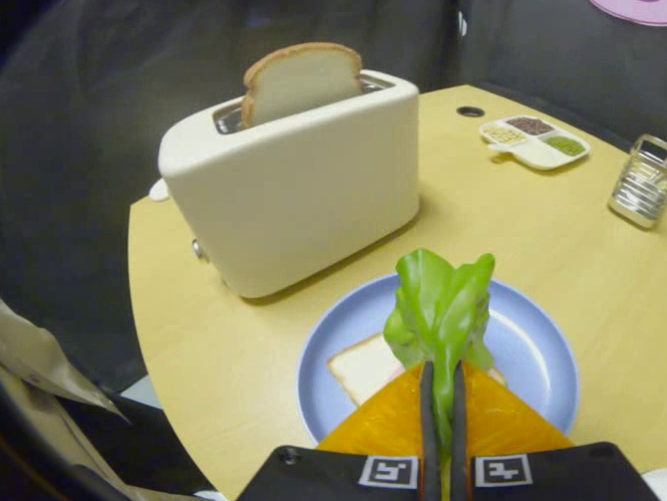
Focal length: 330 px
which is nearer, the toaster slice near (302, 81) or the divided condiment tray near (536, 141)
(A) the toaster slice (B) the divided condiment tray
A
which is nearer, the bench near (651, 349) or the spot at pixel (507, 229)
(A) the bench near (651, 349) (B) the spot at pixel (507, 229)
A
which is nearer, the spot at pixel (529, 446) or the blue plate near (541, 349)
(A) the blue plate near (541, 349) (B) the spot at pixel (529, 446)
B
